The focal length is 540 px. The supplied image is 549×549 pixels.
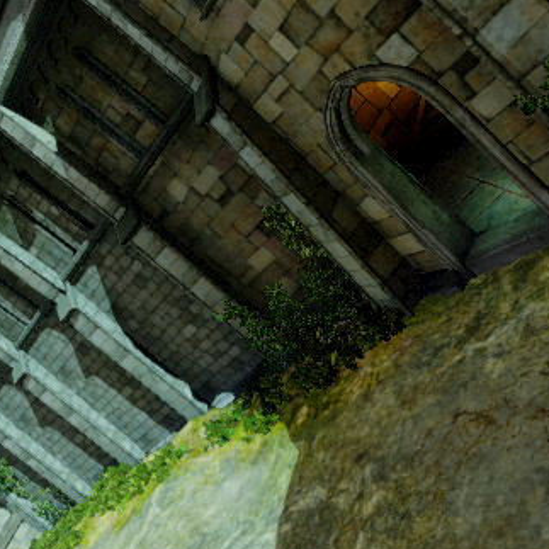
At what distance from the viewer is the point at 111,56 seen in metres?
11.6

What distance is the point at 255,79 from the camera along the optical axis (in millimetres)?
9430

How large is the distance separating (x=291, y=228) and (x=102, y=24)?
5897mm

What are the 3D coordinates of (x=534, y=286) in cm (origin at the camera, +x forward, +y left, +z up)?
(878, -371, -22)

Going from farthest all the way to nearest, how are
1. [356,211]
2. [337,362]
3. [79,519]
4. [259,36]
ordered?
[79,519] > [337,362] > [356,211] > [259,36]

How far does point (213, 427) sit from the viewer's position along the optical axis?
14.2m

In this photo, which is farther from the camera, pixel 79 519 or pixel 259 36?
pixel 79 519

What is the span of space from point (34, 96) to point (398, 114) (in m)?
9.89

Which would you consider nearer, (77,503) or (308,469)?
(308,469)

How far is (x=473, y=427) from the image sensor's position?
7425 mm

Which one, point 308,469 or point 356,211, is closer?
point 308,469

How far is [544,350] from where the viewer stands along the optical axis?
7.53m

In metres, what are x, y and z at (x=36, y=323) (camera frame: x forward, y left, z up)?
(15.83, 7.40, -1.53)

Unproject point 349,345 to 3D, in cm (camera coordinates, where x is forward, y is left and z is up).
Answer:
(1138, -143, -148)

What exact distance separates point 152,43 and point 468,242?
21.5ft

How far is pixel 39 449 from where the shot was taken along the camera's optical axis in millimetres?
18706

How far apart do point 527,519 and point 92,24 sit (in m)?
11.4

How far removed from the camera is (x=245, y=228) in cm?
1295

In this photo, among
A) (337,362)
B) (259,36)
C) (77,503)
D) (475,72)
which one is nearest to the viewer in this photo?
(475,72)

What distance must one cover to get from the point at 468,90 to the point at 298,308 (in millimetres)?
6290

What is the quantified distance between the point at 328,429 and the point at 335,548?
8.64 ft

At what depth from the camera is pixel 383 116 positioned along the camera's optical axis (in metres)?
16.3

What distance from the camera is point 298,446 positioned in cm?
1051
